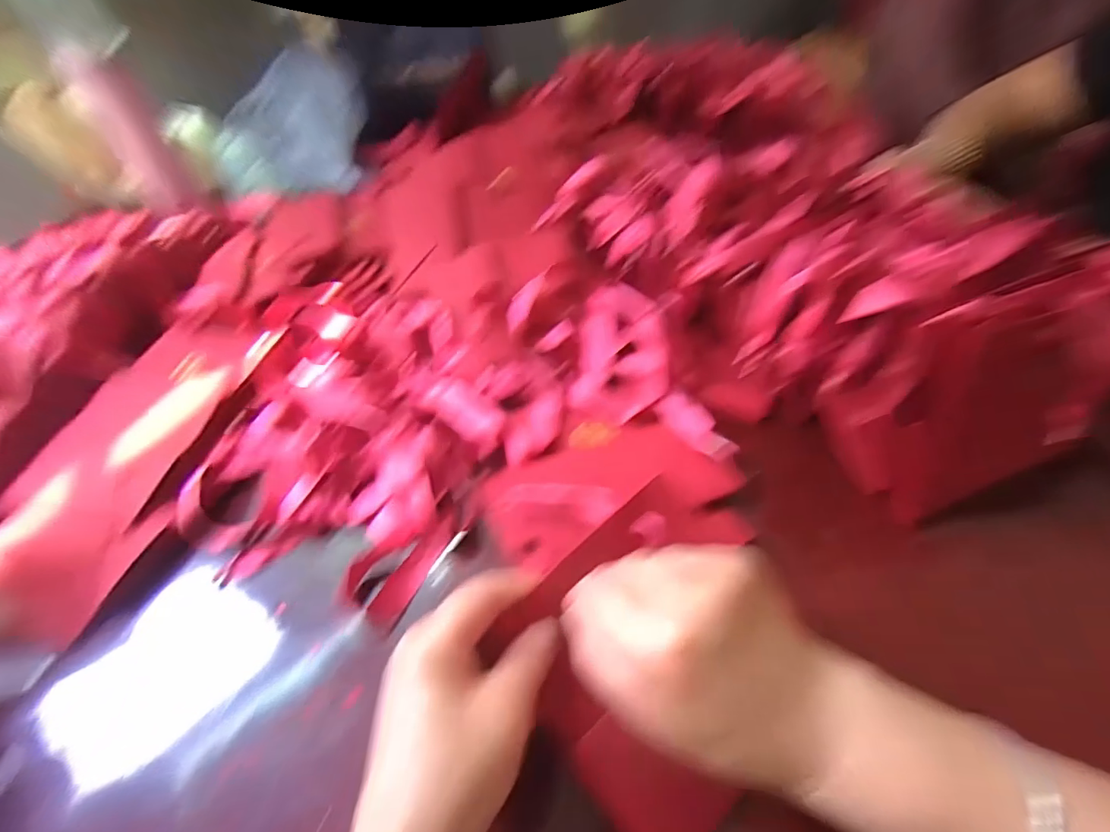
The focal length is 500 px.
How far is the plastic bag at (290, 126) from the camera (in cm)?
80.6
